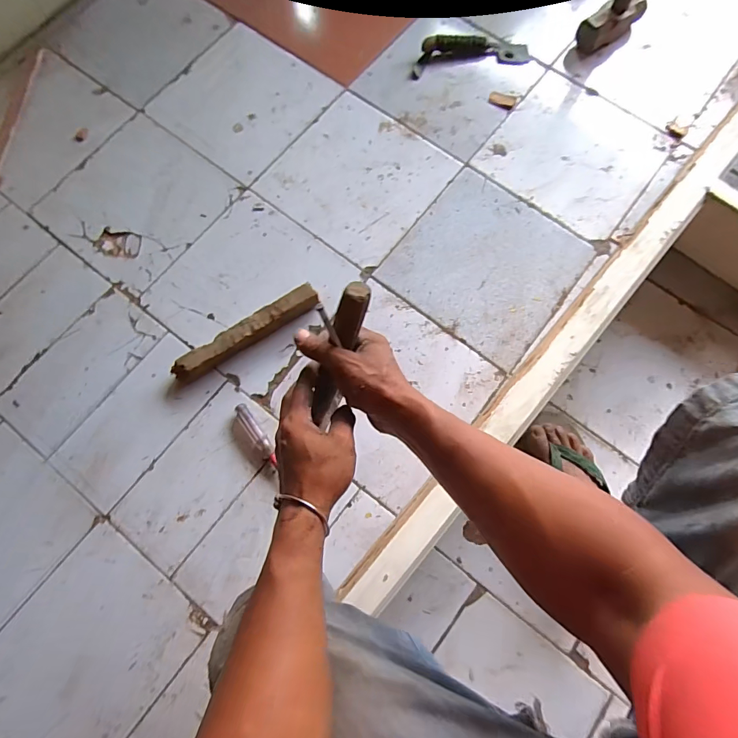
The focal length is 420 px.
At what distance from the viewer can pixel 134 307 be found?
2.577ft

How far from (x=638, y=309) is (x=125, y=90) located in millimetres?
1160

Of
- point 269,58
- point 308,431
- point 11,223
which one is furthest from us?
point 269,58

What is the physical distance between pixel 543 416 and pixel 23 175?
3.645ft

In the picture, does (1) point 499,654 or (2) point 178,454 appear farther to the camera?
(2) point 178,454

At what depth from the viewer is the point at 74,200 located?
844mm

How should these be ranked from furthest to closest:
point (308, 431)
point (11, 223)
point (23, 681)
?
point (11, 223) > point (23, 681) > point (308, 431)

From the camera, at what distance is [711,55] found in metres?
0.914

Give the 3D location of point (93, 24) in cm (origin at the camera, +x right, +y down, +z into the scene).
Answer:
(-61.0, -76.2, 92.5)

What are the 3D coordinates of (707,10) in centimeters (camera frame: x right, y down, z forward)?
(75.7, -80.4, 93.6)

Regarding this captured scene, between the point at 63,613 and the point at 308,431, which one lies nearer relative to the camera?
the point at 308,431

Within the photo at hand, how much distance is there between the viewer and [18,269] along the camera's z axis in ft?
2.629

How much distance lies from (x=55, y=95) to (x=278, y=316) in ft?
2.375

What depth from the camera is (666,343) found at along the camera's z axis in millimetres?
785

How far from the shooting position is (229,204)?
2.761ft

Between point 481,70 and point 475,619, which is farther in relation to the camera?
point 481,70

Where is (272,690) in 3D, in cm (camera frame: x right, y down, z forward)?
(-6.8, 22.7, 29.5)

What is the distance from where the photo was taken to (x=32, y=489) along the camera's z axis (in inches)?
27.21

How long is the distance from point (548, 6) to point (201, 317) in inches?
40.58

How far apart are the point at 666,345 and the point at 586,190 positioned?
342 millimetres

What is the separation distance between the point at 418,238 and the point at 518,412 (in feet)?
1.324

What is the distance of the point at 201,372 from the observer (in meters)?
0.722

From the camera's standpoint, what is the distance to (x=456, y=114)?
35.16 inches
